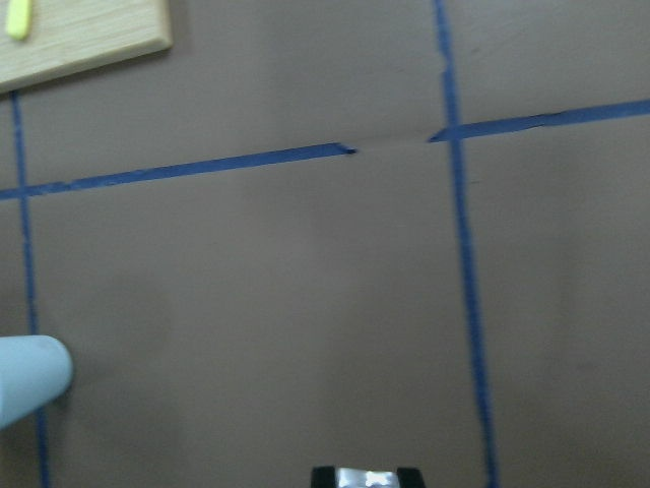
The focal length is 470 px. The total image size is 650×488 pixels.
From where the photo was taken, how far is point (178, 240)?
39.9 centimetres

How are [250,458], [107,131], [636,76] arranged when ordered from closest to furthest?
[636,76]
[250,458]
[107,131]

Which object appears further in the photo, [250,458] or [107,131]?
[107,131]

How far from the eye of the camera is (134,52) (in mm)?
402

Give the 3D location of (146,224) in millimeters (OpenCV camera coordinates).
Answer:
(-156, -16, 407)

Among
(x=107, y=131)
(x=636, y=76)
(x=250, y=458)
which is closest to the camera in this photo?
(x=636, y=76)

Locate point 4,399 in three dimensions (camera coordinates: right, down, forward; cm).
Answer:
(-24.0, 11.7, 34.9)

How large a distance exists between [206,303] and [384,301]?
149mm

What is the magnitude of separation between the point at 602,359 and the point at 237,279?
0.894 feet

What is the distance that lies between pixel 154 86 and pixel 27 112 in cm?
13.9

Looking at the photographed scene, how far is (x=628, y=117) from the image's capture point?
31.2 centimetres

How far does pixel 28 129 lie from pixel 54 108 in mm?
34

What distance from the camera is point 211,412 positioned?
0.390m

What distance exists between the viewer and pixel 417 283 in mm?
347

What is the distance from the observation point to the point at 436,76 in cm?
34.5

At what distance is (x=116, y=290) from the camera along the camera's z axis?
0.415 meters

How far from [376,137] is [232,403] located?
242 millimetres

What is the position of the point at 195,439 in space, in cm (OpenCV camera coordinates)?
(-11.0, 16.5, 39.4)

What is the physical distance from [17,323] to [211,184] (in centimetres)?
23.9

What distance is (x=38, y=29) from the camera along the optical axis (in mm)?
420

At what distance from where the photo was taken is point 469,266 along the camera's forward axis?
1.108 ft

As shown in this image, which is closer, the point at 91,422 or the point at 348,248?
the point at 348,248
